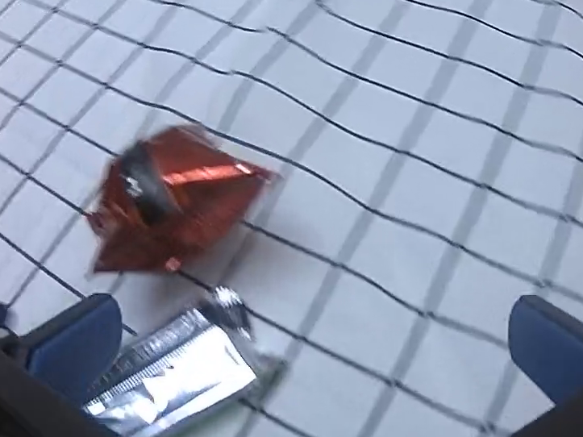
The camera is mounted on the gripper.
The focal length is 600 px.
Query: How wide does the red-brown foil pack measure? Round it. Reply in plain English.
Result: Probably around 6 centimetres.
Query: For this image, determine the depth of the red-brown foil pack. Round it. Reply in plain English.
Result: 24 centimetres from the camera.
